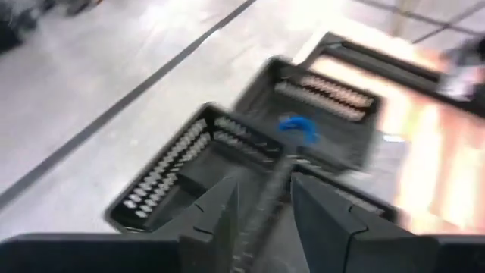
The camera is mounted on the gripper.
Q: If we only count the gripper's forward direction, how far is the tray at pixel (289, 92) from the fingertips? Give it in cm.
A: That'd be 26.6 cm.
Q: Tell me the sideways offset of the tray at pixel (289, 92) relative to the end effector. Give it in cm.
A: For the tray at pixel (289, 92): 5.4 cm to the right.
